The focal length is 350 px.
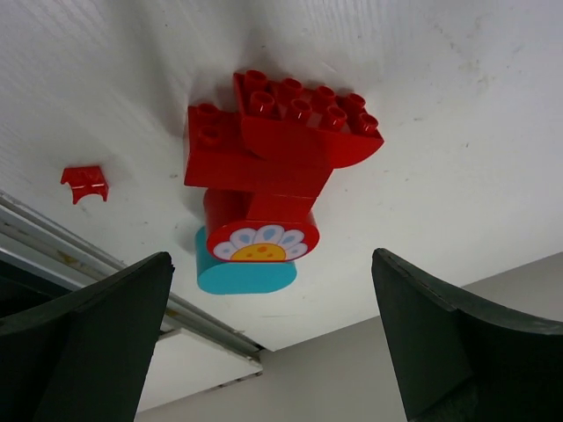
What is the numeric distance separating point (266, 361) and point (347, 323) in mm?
137

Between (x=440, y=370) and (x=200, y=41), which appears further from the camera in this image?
(x=200, y=41)

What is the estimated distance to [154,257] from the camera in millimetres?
135

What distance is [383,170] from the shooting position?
21.1cm

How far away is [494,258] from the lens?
0.355m

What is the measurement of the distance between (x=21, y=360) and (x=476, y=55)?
19.8cm

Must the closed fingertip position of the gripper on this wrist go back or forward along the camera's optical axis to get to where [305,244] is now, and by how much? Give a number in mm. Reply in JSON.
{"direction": "forward", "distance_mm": 49}

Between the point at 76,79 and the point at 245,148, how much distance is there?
0.231 feet

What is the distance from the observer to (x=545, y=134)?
0.216 meters

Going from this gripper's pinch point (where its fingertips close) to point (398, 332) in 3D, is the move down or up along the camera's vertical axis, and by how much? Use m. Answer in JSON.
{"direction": "down", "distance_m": 0.021}

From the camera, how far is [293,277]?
0.229 metres

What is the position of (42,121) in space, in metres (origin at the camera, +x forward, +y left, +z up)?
(0.144, 0.101, 0.039)

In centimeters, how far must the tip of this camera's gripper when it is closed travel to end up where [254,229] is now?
3.2

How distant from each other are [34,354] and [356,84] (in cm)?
15.2

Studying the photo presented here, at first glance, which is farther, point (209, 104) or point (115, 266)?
point (115, 266)

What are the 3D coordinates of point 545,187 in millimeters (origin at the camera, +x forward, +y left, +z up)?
(266, -203, 20)

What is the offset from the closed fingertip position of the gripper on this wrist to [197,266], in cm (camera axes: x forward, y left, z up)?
(5.8, 4.6, -1.3)

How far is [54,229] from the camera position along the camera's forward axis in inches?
7.70

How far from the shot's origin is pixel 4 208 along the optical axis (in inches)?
6.94

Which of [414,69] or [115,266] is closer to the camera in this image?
[414,69]

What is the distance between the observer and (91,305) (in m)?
0.089

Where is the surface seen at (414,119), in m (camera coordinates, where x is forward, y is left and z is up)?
(0.185, -0.070, 0.050)

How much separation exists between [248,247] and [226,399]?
36.5cm

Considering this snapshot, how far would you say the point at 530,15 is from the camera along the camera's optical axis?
0.151 meters

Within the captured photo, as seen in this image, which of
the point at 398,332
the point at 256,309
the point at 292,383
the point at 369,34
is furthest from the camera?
the point at 292,383

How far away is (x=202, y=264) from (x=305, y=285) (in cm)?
13.2

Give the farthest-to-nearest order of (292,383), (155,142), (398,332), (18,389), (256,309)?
1. (292,383)
2. (256,309)
3. (155,142)
4. (398,332)
5. (18,389)
